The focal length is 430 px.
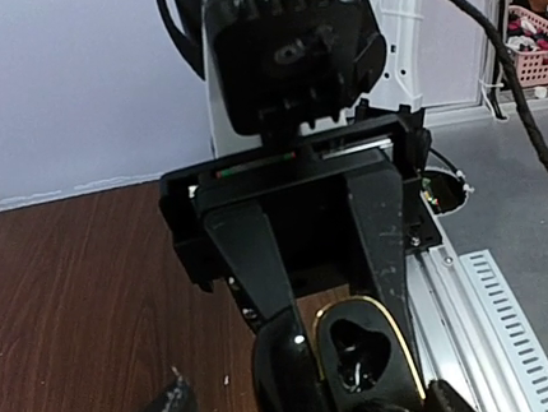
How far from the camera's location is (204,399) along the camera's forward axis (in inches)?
15.39

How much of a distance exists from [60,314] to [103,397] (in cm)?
14.7

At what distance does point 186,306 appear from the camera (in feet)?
1.58

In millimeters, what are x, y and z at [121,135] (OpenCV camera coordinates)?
(-262, -117, 698)

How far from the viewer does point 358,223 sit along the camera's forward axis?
0.13m

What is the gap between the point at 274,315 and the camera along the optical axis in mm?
109

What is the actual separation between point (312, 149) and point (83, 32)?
57.6cm

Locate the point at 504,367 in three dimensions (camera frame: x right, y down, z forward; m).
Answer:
(0.216, 0.158, 0.350)

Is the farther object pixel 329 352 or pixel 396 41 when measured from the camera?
pixel 396 41

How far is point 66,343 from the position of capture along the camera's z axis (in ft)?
1.52

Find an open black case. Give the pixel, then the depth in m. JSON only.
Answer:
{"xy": [365, 353], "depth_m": 0.107}

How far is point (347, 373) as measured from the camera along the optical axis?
10.4cm

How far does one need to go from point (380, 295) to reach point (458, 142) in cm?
58.2

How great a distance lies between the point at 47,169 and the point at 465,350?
0.73 meters

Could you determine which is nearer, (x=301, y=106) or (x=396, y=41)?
(x=301, y=106)

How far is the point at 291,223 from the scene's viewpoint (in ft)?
0.50

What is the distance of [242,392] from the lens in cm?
39.1

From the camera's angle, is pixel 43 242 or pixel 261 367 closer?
pixel 261 367
